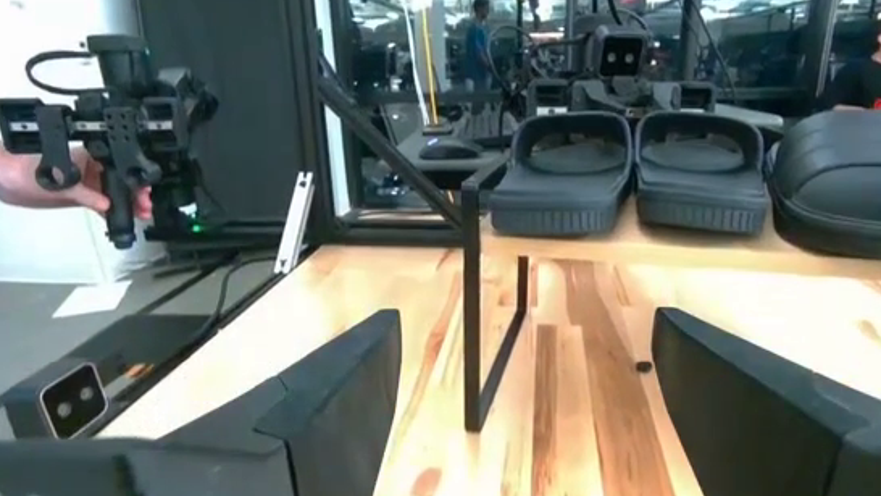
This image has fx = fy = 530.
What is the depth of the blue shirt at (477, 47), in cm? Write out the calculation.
Physical size ≈ 36.0 cm
Edges: (477, 23), (477, 79)
Size in pixels = 79 - 23 = 56 px
Depth = focal length · physical size / size in pixels = 530 · 36.0 / 56 = 340.7 cm
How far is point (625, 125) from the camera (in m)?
0.37
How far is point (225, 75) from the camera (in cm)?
293.2
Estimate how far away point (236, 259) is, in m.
0.74
